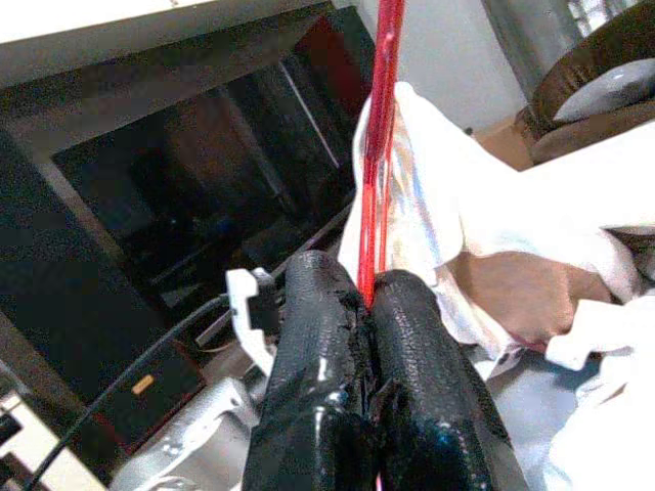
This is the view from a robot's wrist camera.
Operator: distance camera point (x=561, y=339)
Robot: 26.9 cm.
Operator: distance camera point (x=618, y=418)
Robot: 21.7 cm.
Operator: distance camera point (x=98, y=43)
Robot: 97.6 cm.
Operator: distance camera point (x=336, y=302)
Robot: 7.3 cm.
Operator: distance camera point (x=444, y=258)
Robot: 26.2 cm.
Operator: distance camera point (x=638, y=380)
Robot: 23.1 cm.
